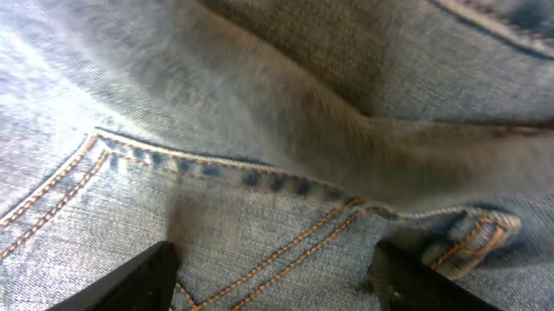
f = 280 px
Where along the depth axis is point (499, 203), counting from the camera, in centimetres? 8.3 centimetres
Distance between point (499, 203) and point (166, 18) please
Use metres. 0.110 metres
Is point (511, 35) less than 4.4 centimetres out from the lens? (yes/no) no
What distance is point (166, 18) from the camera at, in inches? 3.1 inches
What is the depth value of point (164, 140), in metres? 0.089 metres
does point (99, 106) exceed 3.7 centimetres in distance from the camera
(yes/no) yes
